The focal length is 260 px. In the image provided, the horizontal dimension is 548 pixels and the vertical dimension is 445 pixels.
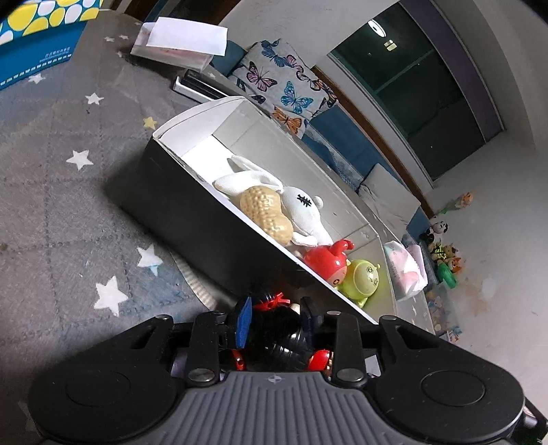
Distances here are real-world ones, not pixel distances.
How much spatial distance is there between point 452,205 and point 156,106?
2.866 meters

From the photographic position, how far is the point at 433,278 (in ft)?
6.049

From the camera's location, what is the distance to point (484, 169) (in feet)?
6.683

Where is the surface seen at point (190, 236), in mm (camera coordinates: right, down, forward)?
(-57, -2, 159)

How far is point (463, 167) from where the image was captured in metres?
2.313

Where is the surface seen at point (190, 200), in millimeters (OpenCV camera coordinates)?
(-50, -22, 140)

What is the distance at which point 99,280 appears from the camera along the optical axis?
12.7 centimetres

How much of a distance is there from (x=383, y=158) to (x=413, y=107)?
94.1 cm

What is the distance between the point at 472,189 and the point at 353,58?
1.825 m

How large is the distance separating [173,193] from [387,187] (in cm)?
197.6

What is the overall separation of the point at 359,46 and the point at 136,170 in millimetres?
2546

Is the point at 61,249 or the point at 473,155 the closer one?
the point at 61,249

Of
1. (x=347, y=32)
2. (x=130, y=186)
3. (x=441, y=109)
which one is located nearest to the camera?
(x=130, y=186)

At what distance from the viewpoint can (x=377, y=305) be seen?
27.3 cm

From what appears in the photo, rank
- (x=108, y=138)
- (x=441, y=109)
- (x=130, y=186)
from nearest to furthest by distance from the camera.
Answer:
(x=130, y=186), (x=108, y=138), (x=441, y=109)

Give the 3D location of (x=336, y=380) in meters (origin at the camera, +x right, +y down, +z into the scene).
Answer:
(0.016, 0.037, 0.058)

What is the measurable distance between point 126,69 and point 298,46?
1710 millimetres

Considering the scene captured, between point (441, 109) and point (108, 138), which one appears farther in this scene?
point (441, 109)

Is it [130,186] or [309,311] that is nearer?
[309,311]

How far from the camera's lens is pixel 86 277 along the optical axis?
0.400ft

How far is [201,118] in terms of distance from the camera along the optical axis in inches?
7.47

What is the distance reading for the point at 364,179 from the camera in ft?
6.329

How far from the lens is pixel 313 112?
1.466m
